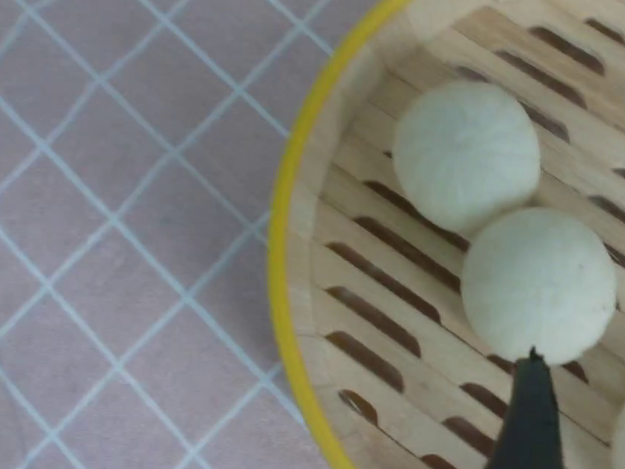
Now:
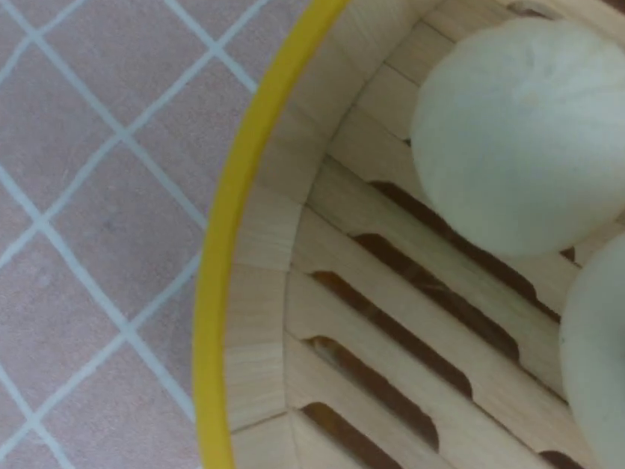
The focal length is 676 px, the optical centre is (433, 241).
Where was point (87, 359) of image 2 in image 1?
[158, 318]
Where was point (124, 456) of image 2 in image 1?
[190, 387]
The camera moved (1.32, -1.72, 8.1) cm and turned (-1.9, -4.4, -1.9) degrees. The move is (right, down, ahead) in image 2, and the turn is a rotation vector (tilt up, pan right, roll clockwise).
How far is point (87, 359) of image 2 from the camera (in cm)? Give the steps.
Match in image 1: (158, 318)
Lens distortion: small
With the camera's turn undone = (158, 318) rotated by (1.9, 4.4, 1.9) degrees = (216, 286)
Parallax in x = 216 − 87 = 129 px
Pixels from centre = 216 − 433 = -217 px
Depth = (focal length × move right − pixels from centre × move ahead) ÷ parallax = (676 × 1.32 − (-217) × 8.1) ÷ 129 = (892.32 − (-1757.7)) ÷ 129 = 2650.02 ÷ 129 = 20.5 cm
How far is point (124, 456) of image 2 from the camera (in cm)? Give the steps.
Match in image 1: (190, 387)
Lens distortion: small
With the camera's turn undone = (190, 387) rotated by (1.9, 4.4, 1.9) degrees = (244, 353)
Parallax in x = 244 − 124 = 120 px
Pixels from centre = 244 − 433 = -189 px
Depth = (focal length × move right − pixels from centre × move ahead) ÷ parallax = (676 × 1.32 − (-189) × 8.1) ÷ 120 = (892.32 − (-1530.9)) ÷ 120 = 2423.22 ÷ 120 = 20.2 cm
